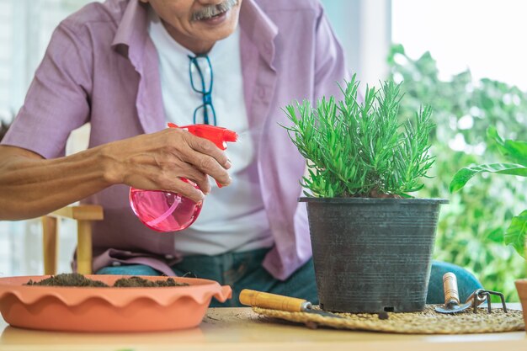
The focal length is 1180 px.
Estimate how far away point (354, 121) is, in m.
1.543
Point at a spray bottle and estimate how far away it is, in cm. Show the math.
Pixel: (174, 203)
Endpoints: (150, 227), (220, 127)
Span in the image = √((220 - 150)² + (227 - 127)²) = 122 px
True span ≈ 16.8 cm
Depth = focal length × true span / span in the image = 1180 × 16.8 / 122 = 162.5 cm
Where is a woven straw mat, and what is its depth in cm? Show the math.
Pixel: (412, 320)
Endpoints: (252, 307), (523, 322)
Span in the image = √((523 - 252)² + (322 - 307)²) = 271 px
True span ≈ 33.3 cm
Depth = focal length × true span / span in the image = 1180 × 33.3 / 271 = 145.0 cm
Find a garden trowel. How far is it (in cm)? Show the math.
Pixel: (279, 303)
Endpoints: (240, 295), (343, 317)
Span in the image = √((343 - 240)² + (317 - 295)²) = 105 px
True span ≈ 13.7 cm
Depth = focal length × true span / span in the image = 1180 × 13.7 / 105 = 154.0 cm
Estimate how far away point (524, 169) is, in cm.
161.1
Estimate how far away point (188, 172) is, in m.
1.607
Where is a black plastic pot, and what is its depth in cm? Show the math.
Pixel: (373, 252)
Endpoints: (312, 248), (430, 257)
Span in the image = √((430 - 312)² + (257 - 248)²) = 118 px
True span ≈ 15.4 cm
Depth = focal length × true span / span in the image = 1180 × 15.4 / 118 = 154.0 cm
